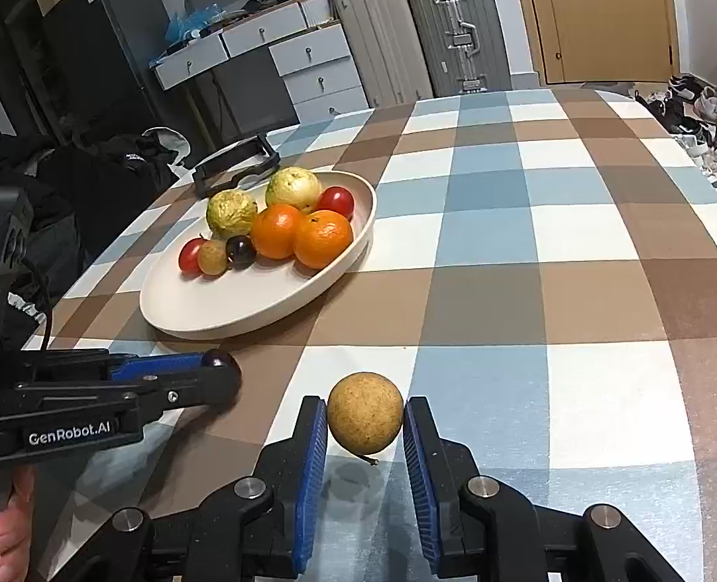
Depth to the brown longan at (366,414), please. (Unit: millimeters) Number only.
114
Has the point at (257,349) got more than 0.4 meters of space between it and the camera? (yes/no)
no
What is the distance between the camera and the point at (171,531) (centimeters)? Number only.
6.4
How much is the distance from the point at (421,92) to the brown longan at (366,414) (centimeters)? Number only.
179.9
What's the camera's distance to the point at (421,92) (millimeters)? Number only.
1637
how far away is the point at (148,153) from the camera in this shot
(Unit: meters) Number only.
1.013
